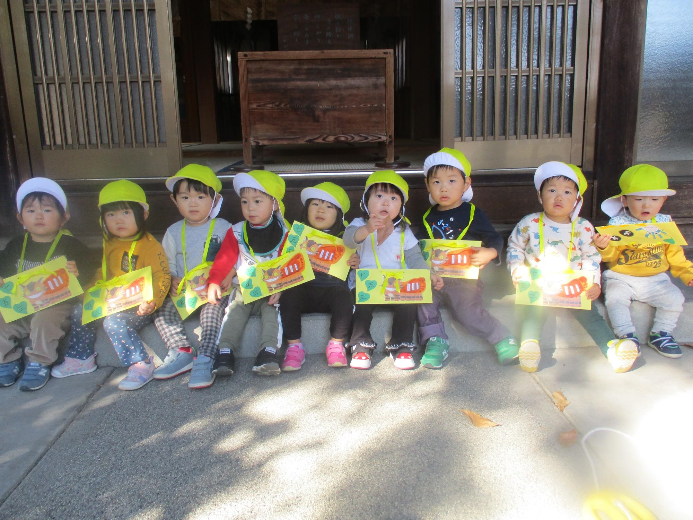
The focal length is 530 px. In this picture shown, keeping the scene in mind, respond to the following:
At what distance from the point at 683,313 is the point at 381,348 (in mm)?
1714

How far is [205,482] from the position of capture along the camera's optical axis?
182cm

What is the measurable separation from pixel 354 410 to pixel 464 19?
2730 millimetres

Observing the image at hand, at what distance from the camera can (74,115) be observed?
3703 mm

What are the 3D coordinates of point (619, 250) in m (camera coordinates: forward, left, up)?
(2.97, -1.54, 0.05)

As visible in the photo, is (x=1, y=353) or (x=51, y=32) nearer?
(x=1, y=353)

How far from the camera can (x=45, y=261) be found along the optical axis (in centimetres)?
286

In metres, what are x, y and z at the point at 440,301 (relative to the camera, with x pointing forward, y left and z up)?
(2.98, -0.53, -0.24)

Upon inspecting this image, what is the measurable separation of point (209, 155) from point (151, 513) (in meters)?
5.20

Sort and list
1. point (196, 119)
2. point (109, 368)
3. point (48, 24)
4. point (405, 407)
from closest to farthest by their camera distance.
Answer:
1. point (405, 407)
2. point (109, 368)
3. point (48, 24)
4. point (196, 119)

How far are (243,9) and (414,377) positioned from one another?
7629 millimetres

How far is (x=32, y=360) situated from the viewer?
267 centimetres

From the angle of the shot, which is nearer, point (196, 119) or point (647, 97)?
point (647, 97)

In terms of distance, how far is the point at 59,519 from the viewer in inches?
65.7

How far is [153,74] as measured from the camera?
3650 millimetres

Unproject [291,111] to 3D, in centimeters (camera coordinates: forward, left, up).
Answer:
(427, 45, 120)

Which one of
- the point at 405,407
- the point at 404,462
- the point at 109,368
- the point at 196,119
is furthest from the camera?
the point at 196,119

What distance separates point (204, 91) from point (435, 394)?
735 cm

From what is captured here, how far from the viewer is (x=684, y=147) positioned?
13.1ft

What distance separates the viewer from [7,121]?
3.59m

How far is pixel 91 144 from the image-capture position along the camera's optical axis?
378 cm

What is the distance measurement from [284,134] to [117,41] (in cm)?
135
